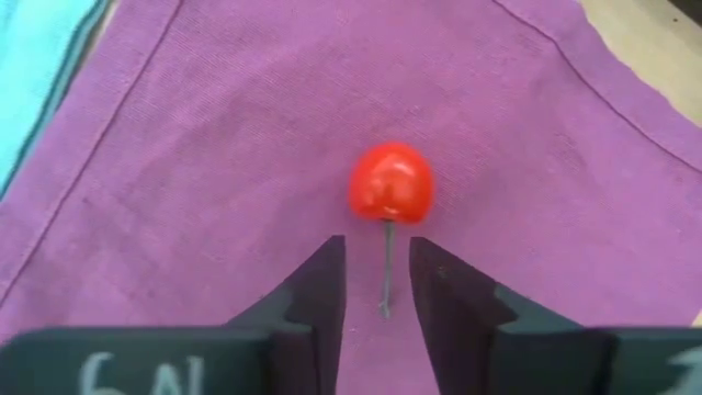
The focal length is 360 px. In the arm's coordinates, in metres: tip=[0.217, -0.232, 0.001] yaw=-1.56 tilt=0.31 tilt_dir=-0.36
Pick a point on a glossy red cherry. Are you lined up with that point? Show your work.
Glossy red cherry: pixel (391, 183)
Where the gripper would land: (379, 248)
Offset right in the image ≈ 0.000 m
Offset up in the image ≈ 0.022 m
Image right, in the arm's axes = (cos(yaw), sin(yaw)) = (cos(-1.56), sin(-1.56)) = (0.011, -1.000)
Image up, in the arm's axes = (-sin(yaw), cos(yaw)) = (1.000, 0.011)
Move = offset right × image right + offset up × image up = 0.000 × (0.011, -1.000) + 0.022 × (1.000, 0.011) = (0.022, 0.000) m
Target = tip + move = (0.217, -0.232) + (0.022, 0.000) = (0.239, -0.232) m
Length of the move = √(0.022² + 0.000²) = 0.022 m
Lined up (within 0.02 m)? 0.022 ≥ 0.02, so no
